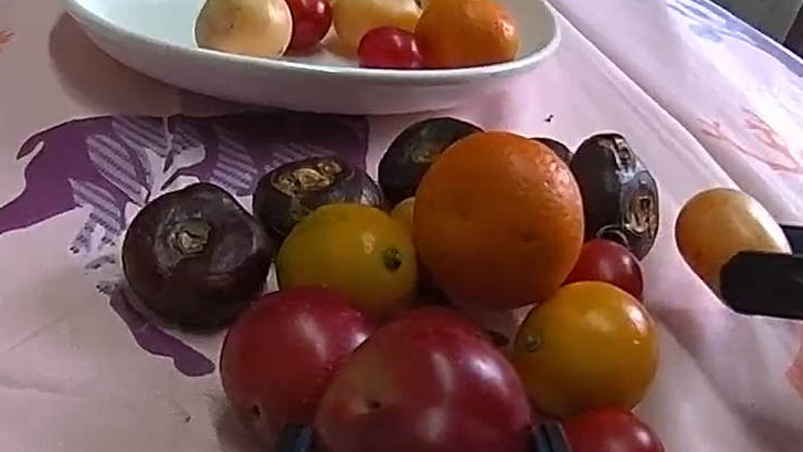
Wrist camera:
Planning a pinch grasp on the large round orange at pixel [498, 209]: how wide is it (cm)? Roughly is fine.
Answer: 4 cm.
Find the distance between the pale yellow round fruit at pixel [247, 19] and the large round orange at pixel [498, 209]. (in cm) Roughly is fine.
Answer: 15 cm.
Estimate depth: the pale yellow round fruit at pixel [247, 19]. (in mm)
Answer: 251 mm.
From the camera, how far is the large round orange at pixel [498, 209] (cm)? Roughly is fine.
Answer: 16 cm.
